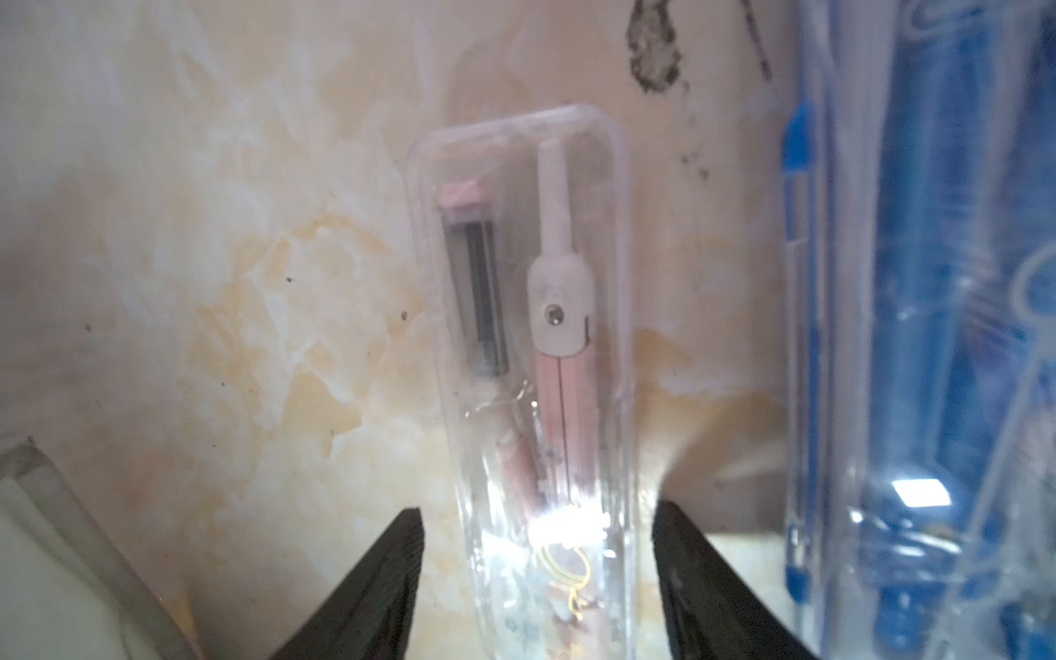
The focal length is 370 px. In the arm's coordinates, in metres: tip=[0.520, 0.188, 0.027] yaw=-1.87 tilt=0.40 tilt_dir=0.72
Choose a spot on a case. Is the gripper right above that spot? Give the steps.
Case: at (518, 186)
Spot straight below the gripper: (544, 503)
Gap right in the picture ≈ -0.006 m
Gap up in the picture ≈ 0.082 m
Picture right, in the arm's axes = (cos(yaw), sin(yaw)) = (cos(-1.87), sin(-1.87)) = (-0.295, -0.956)
Picture up, in the arm's axes = (-sin(yaw), cos(yaw)) = (0.956, -0.295)
Move = gap right * picture right + gap up * picture up = -0.006 * (-0.295, -0.956) + 0.082 * (0.956, -0.295) = (0.080, -0.018) m
New position = tip + move = (0.520, 0.188) + (0.080, -0.018) = (0.600, 0.170) m
Length of the move = sqrt(0.080^2 + (-0.018)^2) = 0.082 m
Lined up (within 0.02 m)? 0.082 >= 0.02, so no
